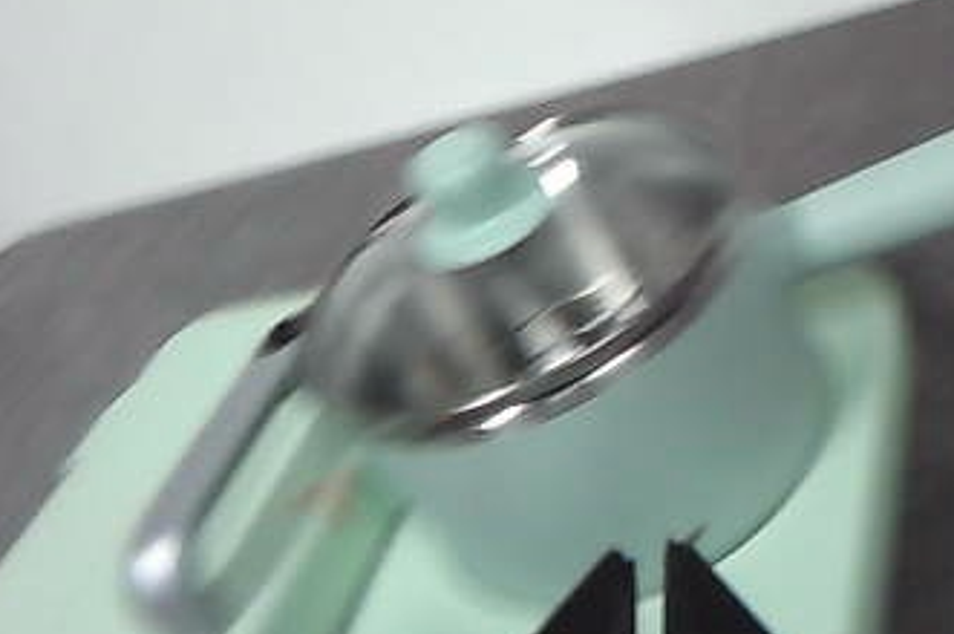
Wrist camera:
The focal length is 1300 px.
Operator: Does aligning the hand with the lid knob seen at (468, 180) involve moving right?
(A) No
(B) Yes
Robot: (A) No
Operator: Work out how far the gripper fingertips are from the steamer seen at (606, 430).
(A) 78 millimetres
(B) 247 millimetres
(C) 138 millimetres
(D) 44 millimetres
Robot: (B) 247 millimetres
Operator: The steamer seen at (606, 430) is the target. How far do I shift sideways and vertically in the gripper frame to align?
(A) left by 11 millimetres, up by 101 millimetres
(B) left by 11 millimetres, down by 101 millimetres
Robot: (B) left by 11 millimetres, down by 101 millimetres
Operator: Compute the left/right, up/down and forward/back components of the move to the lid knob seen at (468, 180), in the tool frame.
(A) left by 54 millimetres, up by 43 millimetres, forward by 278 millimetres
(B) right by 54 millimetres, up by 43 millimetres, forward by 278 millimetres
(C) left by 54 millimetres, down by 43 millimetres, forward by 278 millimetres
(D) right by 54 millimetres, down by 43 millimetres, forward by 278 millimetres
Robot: (C) left by 54 millimetres, down by 43 millimetres, forward by 278 millimetres
